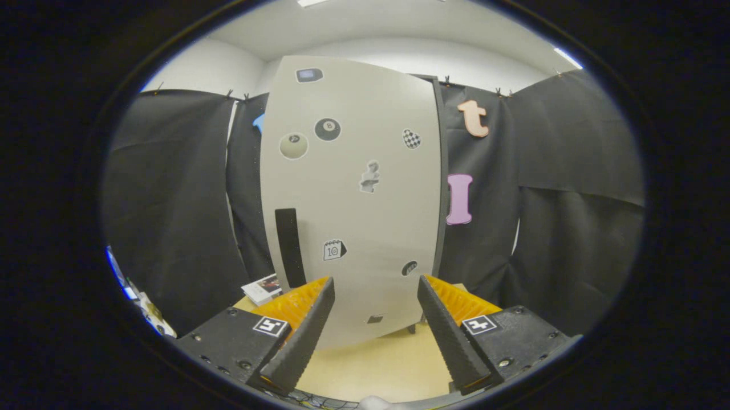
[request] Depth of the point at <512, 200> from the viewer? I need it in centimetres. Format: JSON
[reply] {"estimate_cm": 83.0}
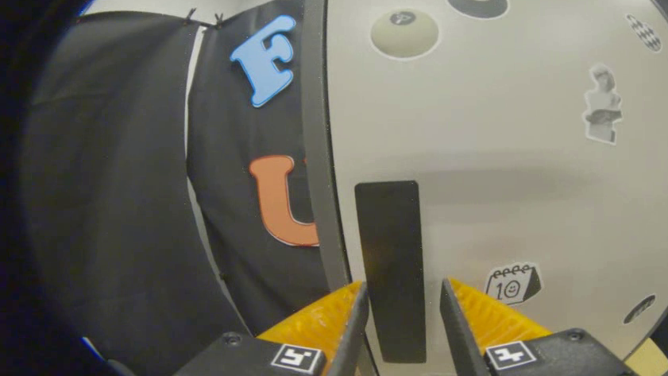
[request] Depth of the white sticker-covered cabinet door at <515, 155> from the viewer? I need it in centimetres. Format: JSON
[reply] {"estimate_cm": 11.8}
